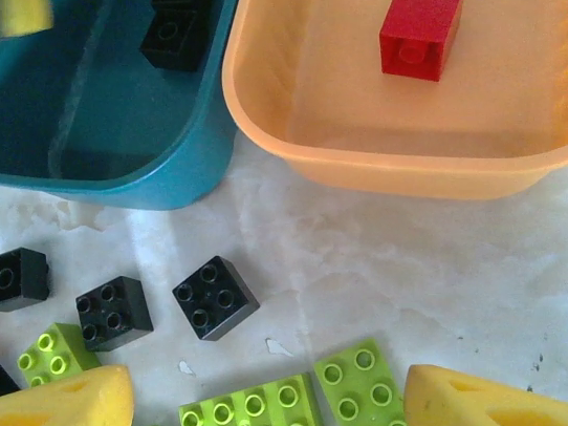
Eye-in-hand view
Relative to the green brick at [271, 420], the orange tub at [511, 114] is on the right in the image.
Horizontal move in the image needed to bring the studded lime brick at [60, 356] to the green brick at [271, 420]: right.
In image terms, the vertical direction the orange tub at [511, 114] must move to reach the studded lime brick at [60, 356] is down.
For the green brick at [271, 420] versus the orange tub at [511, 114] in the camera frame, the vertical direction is down.
